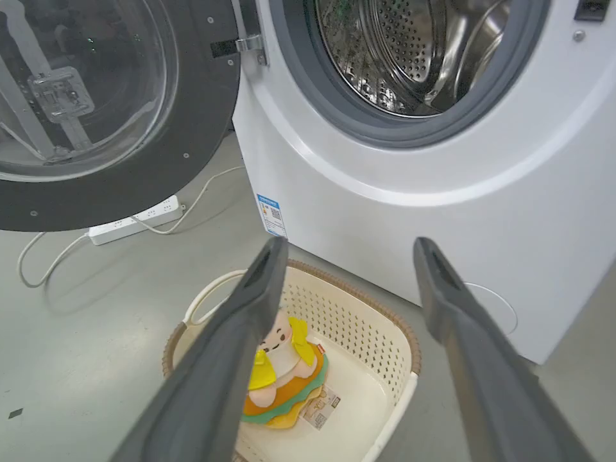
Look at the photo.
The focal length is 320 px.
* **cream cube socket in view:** no
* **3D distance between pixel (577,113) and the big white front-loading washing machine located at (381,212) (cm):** 26.8
